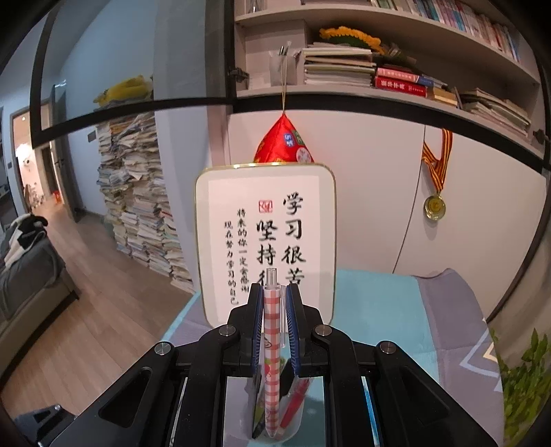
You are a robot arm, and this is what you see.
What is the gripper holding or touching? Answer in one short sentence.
The gripper is at a pen with a pink and white checked pattern.
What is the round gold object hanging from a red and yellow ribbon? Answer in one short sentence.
It is a medal.
Please report the distance between the lens and the surface at (398, 134). A rough figure will do. Answer in a sentence.
The depth of the surface at (398, 134) is 390mm.
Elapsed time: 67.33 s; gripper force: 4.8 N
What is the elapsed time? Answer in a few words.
67.33 s
Find the depth of the surface at (418, 121). A rough figure will do. Answer in a sentence.
The surface at (418, 121) sits 364mm from the camera.
63mm — is the checked pen seen at (270, 344) closer than that to the camera? Yes or no?
No
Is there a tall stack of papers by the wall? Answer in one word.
Yes
